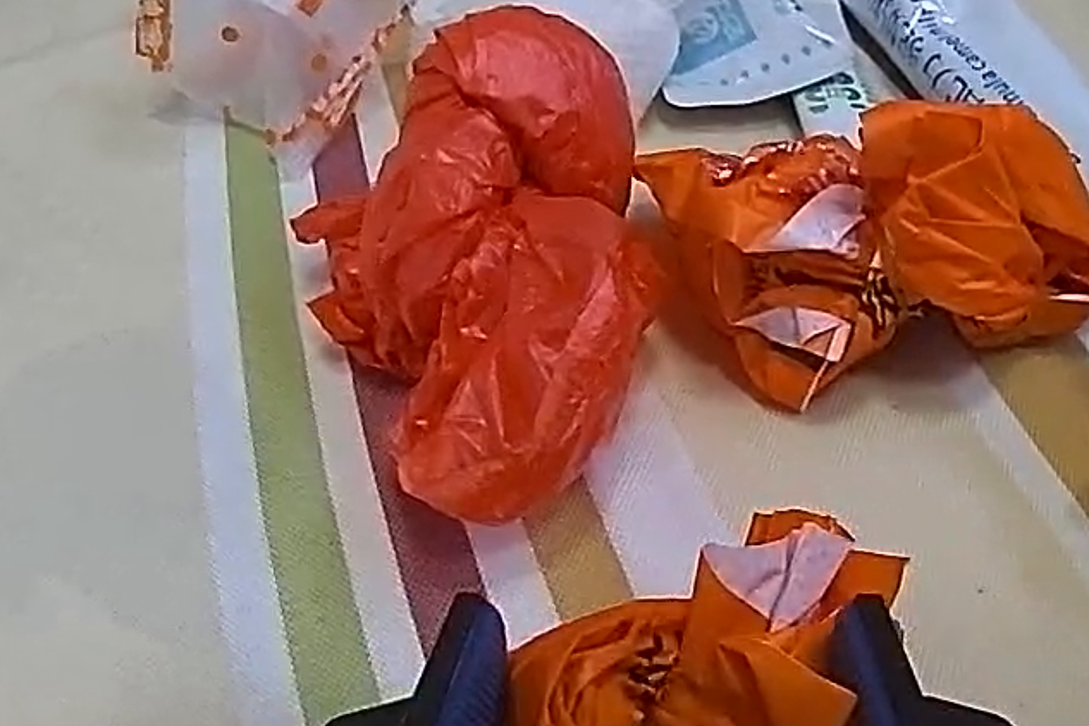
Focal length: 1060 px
Input: If the robot grabbed at the view's centre and missed the orange wrapper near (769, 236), which way should the next attempt move, left or right?
Output: right
Input: If the robot turned its wrist camera as little as possible so that the orange wrapper ended up dead centre, would it turn left or right?
Output: right
